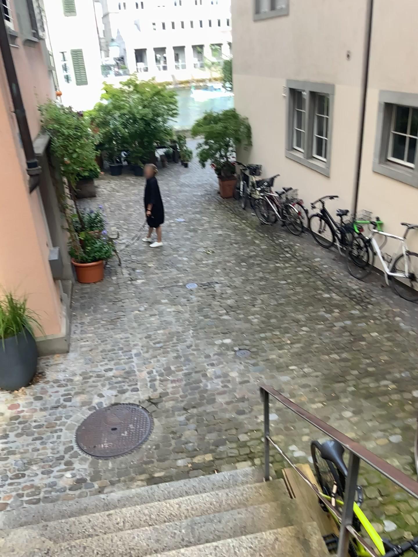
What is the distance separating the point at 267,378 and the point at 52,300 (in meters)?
2.36

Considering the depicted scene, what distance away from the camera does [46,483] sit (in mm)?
3756

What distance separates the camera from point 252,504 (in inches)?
124

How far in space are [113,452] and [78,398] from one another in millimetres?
873

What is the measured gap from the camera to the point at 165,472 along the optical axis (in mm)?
3865

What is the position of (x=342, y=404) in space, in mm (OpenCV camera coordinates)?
(1254, 1241, 4340)

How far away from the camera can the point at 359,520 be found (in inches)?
75.8

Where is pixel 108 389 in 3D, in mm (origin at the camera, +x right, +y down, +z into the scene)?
(-1042, 1230, 4863)

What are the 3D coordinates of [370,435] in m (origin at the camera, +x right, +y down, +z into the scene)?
(1.42, 1.42, 4.05)

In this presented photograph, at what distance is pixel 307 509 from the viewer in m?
3.09

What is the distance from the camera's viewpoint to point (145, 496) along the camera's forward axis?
3.56m

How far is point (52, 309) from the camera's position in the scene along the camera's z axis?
4793 mm

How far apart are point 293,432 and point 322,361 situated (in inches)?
42.0

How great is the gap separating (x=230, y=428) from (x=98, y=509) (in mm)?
1368

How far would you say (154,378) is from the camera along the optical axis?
493cm

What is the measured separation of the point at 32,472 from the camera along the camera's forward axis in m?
3.88
